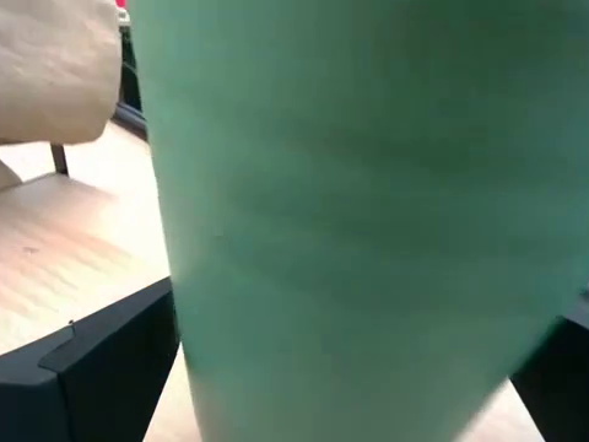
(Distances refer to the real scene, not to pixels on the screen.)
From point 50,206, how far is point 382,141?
0.227 m

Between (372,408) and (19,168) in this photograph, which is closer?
(372,408)

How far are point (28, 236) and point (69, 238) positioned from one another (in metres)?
0.018

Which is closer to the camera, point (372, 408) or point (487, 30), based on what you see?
point (487, 30)

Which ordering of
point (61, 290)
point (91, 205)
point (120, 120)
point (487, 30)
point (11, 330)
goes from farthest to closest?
1. point (120, 120)
2. point (91, 205)
3. point (61, 290)
4. point (11, 330)
5. point (487, 30)

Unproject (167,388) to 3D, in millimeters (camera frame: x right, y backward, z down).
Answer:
(-44, -134, 57)

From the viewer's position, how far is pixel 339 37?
0.039 metres

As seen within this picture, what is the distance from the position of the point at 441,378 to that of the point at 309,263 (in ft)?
0.100

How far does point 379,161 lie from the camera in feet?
0.146

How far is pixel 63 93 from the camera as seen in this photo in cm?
20.0

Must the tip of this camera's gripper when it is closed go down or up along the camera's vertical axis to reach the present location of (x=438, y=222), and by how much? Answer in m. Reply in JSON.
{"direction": "up", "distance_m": 0.019}

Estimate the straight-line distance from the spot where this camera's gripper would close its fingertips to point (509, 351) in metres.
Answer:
0.049

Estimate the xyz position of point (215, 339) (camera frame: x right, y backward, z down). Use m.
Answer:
(-0.014, -0.070, 0.021)

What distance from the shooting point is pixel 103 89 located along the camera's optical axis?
22.0 centimetres

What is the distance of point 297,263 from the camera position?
5.4cm

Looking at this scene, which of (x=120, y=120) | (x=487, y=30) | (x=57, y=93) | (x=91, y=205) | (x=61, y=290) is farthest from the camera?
(x=120, y=120)

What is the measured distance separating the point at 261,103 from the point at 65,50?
0.205m

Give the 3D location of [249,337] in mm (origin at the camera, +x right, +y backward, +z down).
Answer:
(-7, -64, 19)

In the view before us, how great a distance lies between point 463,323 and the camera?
0.058m

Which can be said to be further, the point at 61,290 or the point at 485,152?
the point at 61,290

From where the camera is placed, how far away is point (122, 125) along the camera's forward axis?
0.466 m

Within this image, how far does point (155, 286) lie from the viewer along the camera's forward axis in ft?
0.310

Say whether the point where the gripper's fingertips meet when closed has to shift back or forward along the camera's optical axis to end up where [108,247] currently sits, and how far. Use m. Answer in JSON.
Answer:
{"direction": "forward", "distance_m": 0.086}

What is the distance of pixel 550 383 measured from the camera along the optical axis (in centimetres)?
8.0

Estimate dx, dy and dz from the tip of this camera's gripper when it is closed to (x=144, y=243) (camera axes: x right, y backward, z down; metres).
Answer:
(-0.088, -0.093, -0.007)

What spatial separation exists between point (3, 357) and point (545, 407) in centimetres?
10.2

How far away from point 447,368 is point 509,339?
0.013 m
